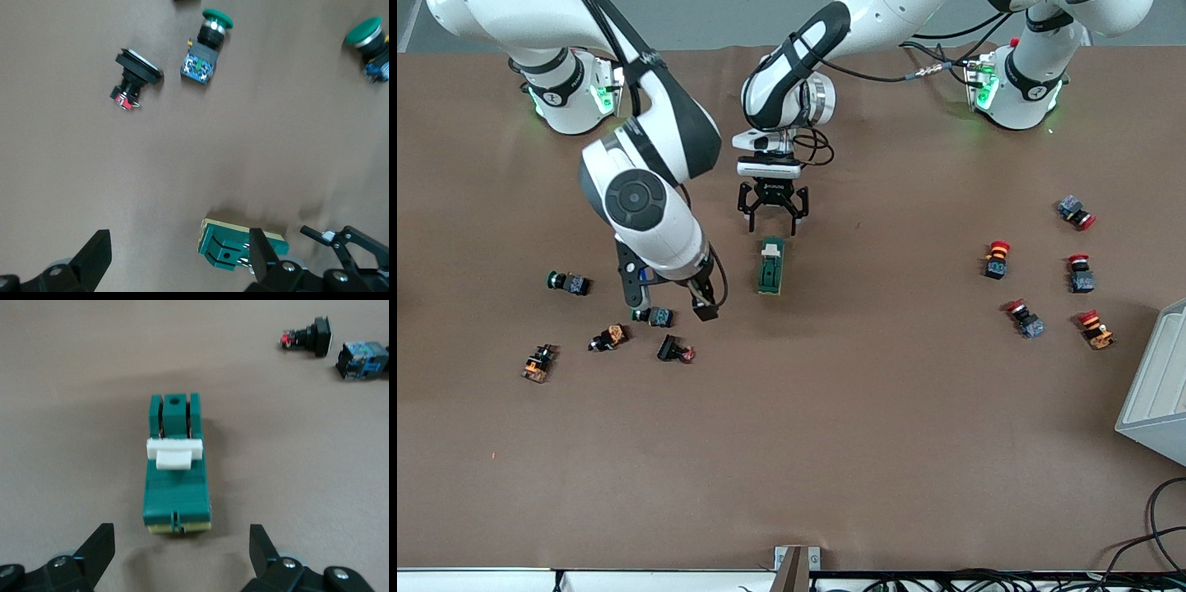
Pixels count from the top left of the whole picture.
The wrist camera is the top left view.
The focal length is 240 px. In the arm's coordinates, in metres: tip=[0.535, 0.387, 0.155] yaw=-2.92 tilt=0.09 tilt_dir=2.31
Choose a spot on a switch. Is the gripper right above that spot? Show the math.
Switch: at (234, 245)
Going straight down, the gripper lands at: (181, 169)
Gap right in the image ≈ 0.065 m
Gap up in the image ≈ -0.088 m
Image right, in the arm's axes = (cos(yaw), sin(yaw)) = (cos(-2.92), sin(-2.92)) = (-0.976, -0.220)
Image up, in the arm's axes = (-sin(yaw), cos(yaw)) = (0.220, -0.976)
Move = gap right × image right + gap up × image up = 0.065 × (-0.976, -0.220) + (-0.088) × (0.220, -0.976) = (-0.083, 0.072) m
Goal = tip + move = (0.535, 0.387) + (-0.083, 0.072) = (0.452, 0.459) m
Length of the move = √((-0.083)² + 0.072²) = 0.110 m
Lined up (within 0.02 m)? 0.110 ≥ 0.02, so no
